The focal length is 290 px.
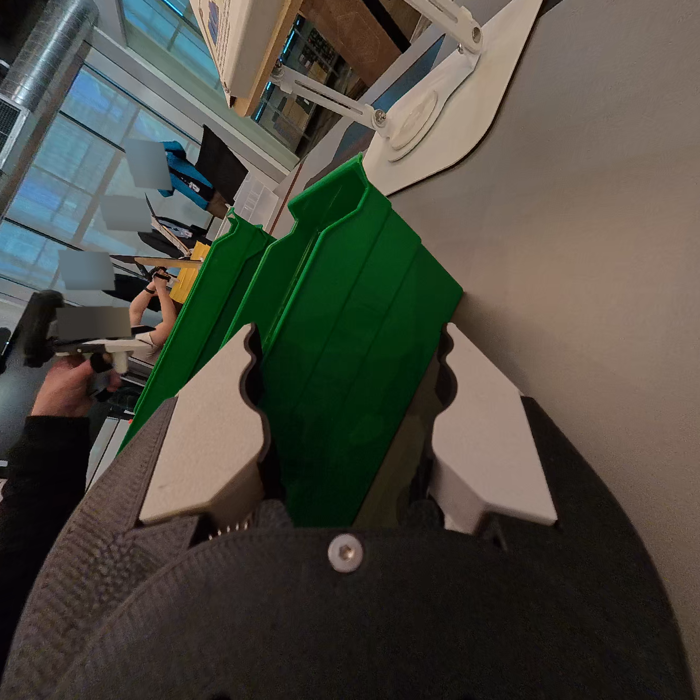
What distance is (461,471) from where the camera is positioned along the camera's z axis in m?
0.067

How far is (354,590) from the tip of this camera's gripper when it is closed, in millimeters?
119

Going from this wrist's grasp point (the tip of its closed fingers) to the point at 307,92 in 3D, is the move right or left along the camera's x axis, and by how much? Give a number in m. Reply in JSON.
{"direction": "left", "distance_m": 0.047}

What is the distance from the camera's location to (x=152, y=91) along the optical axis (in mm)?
4157

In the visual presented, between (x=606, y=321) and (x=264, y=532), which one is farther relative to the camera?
(x=606, y=321)

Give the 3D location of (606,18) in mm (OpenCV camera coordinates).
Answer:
(156, -203, 179)

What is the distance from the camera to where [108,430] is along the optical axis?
3.762 m

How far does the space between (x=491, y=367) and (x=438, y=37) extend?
1.633ft

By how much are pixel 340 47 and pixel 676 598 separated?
3979 mm

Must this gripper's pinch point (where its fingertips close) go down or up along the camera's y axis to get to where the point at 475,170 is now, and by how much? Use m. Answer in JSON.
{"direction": "up", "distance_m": 0.122}

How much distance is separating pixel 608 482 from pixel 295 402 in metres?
0.124

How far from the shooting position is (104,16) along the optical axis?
341.4 cm

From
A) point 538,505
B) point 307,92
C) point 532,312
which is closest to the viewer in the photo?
point 538,505

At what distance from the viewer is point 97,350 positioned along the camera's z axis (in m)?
0.481

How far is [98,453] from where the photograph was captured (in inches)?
146.06

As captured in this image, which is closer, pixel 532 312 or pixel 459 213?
pixel 532 312

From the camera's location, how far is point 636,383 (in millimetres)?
108

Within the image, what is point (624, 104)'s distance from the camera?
0.150 meters

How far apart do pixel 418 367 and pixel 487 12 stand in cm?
38.5

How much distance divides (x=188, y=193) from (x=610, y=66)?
3520mm

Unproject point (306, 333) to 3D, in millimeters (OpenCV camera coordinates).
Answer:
(-20, -7, 133)

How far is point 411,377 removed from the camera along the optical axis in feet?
0.582

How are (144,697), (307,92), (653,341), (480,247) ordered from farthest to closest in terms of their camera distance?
(307,92) → (480,247) → (653,341) → (144,697)

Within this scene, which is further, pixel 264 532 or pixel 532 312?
pixel 532 312

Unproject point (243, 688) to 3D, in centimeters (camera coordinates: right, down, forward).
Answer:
(-1.3, 4.3, 3.7)

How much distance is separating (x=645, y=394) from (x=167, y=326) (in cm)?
121.7

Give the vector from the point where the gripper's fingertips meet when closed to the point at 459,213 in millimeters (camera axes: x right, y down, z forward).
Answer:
(82, -87, 67)
